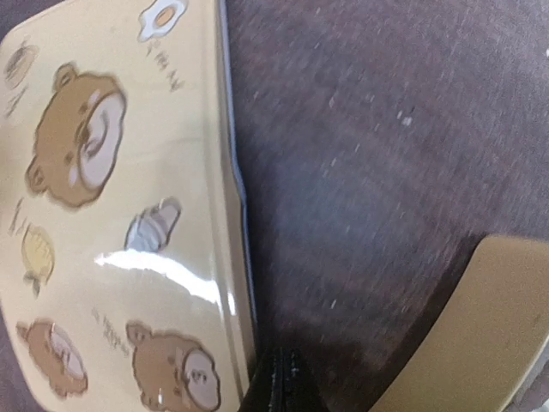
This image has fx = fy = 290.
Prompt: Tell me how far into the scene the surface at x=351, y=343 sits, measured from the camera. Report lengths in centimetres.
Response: It's 9.8 cm away.

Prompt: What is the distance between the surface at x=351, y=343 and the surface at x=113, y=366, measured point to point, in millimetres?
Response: ~89 mm

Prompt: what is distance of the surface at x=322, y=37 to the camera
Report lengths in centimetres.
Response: Roughly 9.7 cm.

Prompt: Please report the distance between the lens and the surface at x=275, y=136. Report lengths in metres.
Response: That's 0.097 m.

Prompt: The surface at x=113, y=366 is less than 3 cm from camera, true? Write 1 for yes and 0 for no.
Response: 0

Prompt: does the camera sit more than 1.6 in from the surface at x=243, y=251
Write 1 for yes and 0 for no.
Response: 1

